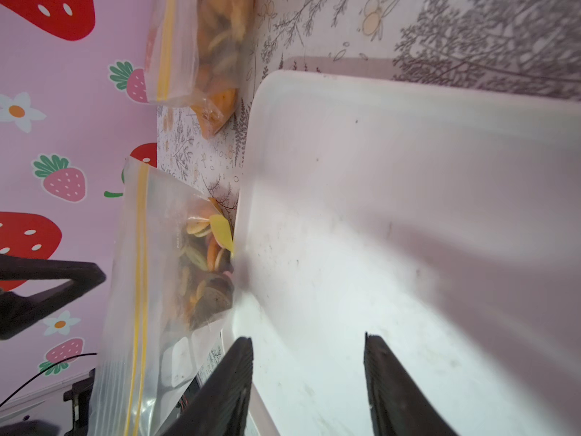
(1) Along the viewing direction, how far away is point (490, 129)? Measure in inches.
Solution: Point (490, 129) sits about 3 in away.
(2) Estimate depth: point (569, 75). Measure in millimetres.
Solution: I'd say 68 mm.
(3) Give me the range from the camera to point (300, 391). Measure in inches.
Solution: It's roughly 7 in from the lens.
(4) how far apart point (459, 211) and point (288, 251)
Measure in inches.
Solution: It comes to 5 in.
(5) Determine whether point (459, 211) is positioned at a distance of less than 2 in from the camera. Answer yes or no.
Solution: no
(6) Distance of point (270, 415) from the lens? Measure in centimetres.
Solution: It's about 22 cm away.
